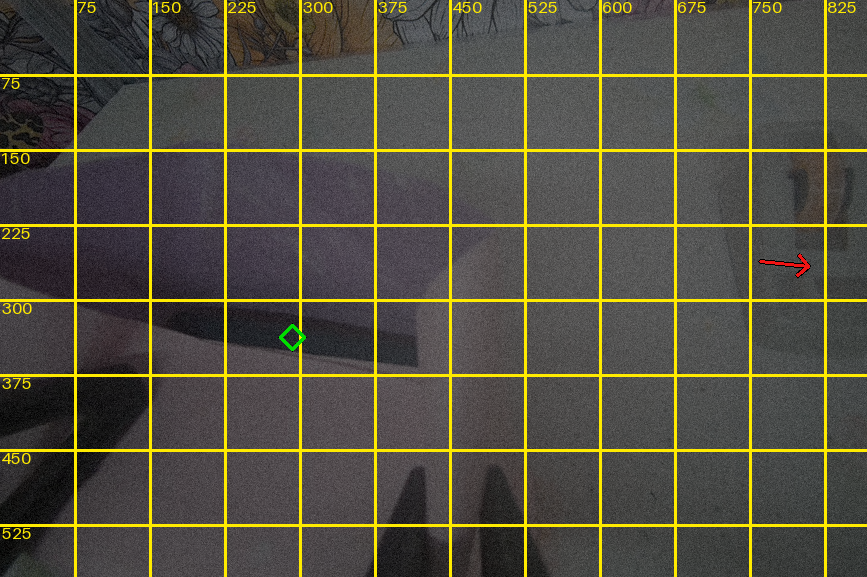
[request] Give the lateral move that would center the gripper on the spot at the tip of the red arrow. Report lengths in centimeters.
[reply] 18.4 right
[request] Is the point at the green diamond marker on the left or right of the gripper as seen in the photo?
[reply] left
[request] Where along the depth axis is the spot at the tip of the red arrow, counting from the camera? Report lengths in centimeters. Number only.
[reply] 20.4
